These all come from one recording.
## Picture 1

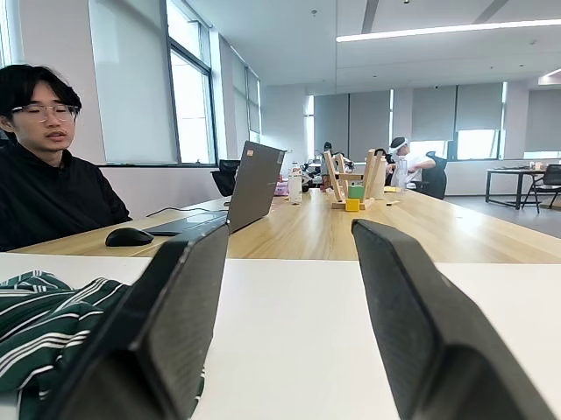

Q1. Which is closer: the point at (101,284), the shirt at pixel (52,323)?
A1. shirt at pixel (52,323)

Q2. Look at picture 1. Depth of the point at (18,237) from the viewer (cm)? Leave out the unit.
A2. 74.3

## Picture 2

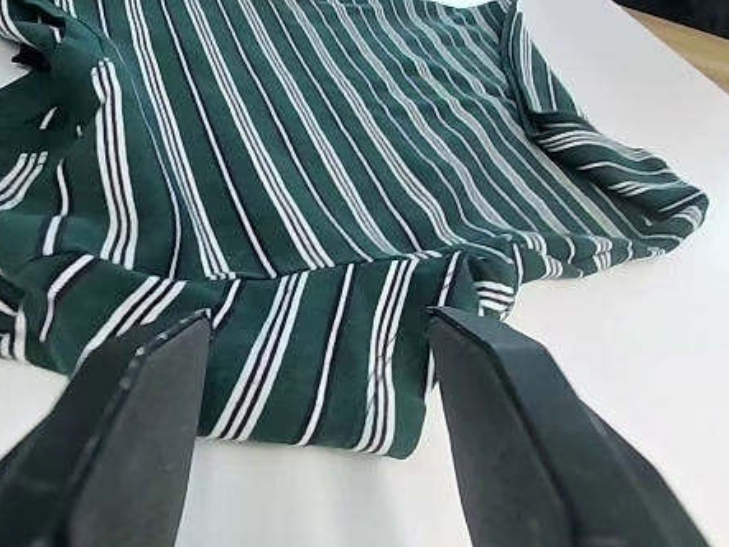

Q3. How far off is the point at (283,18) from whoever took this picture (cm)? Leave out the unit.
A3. 35.0

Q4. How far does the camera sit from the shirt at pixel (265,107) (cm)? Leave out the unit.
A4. 26.1

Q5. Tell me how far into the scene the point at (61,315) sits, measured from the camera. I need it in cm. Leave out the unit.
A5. 12.7

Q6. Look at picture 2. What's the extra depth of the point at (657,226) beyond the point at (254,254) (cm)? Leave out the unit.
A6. 12.1

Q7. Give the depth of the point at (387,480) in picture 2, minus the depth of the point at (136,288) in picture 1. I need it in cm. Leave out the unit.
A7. 8.1

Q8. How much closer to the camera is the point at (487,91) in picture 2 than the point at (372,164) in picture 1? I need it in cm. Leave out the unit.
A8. 84.6

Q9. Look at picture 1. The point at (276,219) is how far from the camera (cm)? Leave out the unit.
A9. 91.5

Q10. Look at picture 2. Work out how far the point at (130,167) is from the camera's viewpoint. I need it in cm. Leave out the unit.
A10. 17.3

